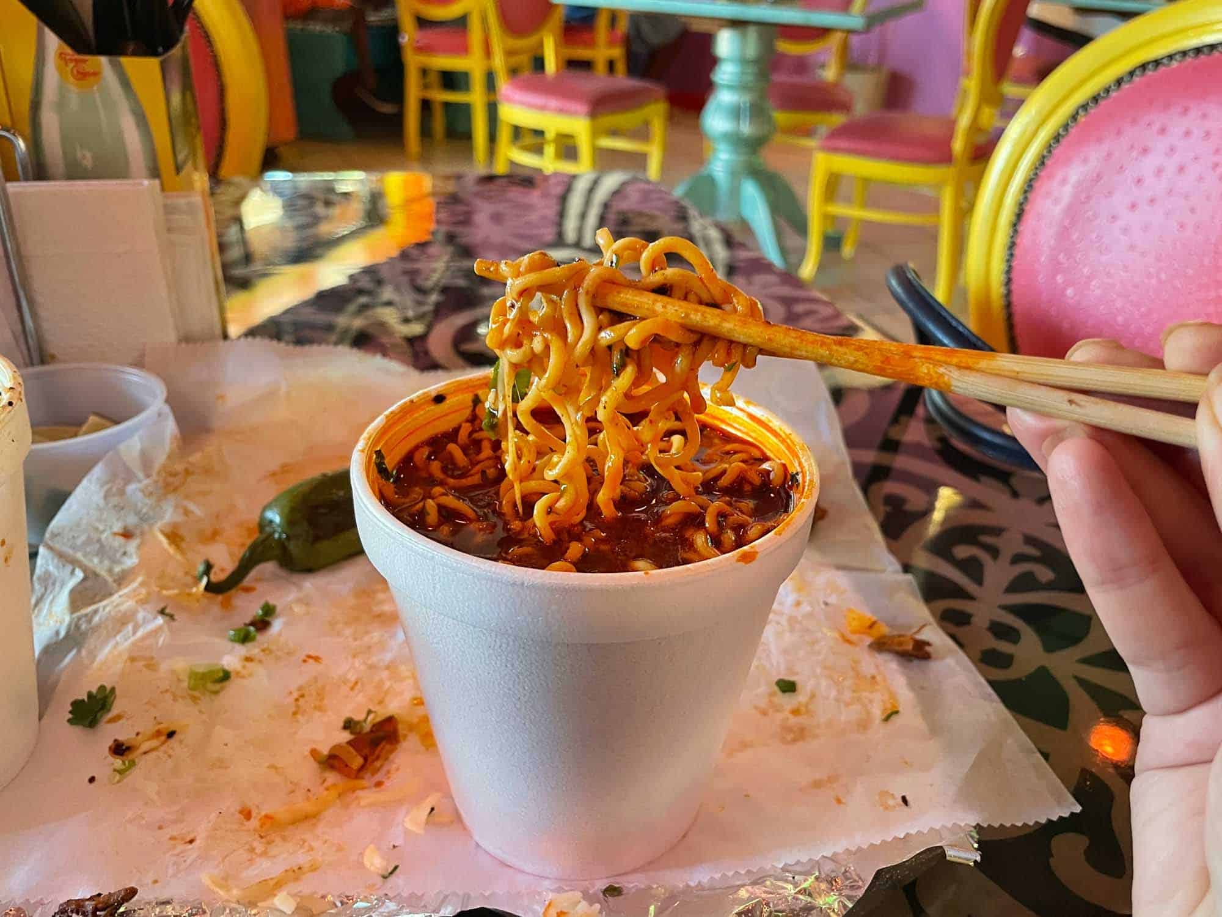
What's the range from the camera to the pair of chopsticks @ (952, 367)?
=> 0.292 metres.
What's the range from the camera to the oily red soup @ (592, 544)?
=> 0.319 metres.
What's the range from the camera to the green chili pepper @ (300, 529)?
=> 0.457 metres.
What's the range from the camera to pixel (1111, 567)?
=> 0.308 metres.
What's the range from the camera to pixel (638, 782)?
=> 0.325 metres.
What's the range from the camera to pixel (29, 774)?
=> 0.362 metres.
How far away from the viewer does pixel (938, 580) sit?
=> 0.454 metres.
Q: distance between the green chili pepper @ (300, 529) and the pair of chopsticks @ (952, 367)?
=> 0.247 metres.
